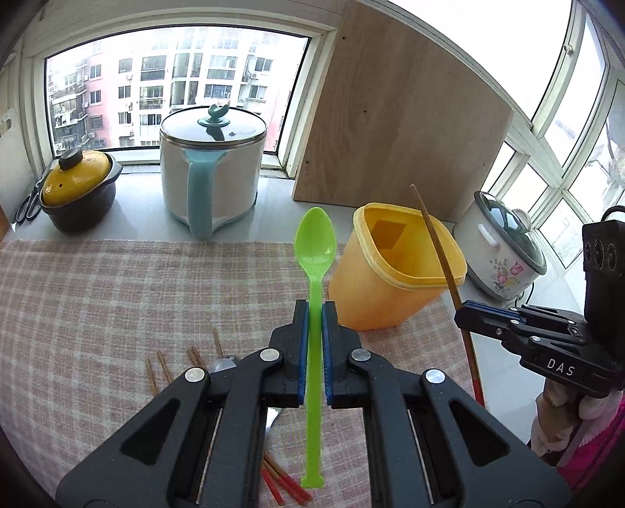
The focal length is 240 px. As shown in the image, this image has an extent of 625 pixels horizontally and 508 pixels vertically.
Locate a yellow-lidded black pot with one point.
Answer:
(78,188)

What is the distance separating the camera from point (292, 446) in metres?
0.189

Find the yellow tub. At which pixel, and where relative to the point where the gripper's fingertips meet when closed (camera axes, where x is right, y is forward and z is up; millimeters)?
(395,281), offset (73, 77, 3)

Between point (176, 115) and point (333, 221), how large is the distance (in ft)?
1.122

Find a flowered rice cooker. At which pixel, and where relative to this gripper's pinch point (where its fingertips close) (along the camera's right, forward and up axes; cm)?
(504, 250), offset (38.6, 24.5, 2.7)

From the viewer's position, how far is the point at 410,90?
363 millimetres

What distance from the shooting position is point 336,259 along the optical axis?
0.393 metres

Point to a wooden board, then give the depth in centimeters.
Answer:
[399, 117], 39.8 centimeters

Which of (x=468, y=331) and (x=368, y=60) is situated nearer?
(x=468, y=331)

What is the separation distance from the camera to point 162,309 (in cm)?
24.7

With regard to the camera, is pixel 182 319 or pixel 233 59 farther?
pixel 233 59

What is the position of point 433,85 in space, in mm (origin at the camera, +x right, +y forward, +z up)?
(240, 359, 324)

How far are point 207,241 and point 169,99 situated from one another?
1.076 ft

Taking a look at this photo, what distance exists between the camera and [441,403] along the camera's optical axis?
52 millimetres

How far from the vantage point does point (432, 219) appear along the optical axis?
0.983 feet

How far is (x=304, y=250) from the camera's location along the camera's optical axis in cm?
14.0

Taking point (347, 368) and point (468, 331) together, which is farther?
point (468, 331)

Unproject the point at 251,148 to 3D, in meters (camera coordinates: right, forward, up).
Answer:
(-0.084, 0.301, 0.133)

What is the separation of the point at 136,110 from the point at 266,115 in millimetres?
299

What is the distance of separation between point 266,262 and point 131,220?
0.245 metres

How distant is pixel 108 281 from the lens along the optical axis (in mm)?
236

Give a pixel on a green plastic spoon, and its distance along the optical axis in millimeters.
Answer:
(315,250), 140 millimeters
